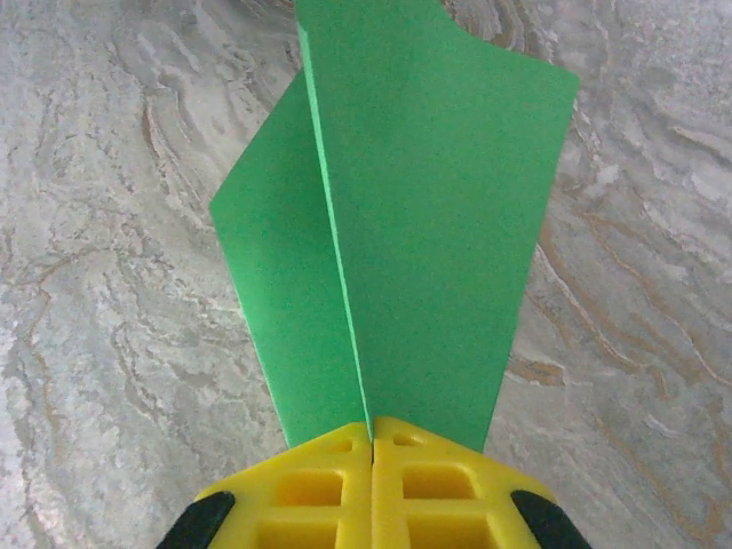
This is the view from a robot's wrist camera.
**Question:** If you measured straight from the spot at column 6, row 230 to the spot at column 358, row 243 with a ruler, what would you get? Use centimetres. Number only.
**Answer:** 10.6

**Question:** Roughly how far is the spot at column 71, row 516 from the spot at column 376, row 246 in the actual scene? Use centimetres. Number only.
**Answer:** 9.5

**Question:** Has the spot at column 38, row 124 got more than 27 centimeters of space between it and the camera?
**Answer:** no

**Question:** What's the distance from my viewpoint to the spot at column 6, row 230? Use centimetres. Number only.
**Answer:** 13.1

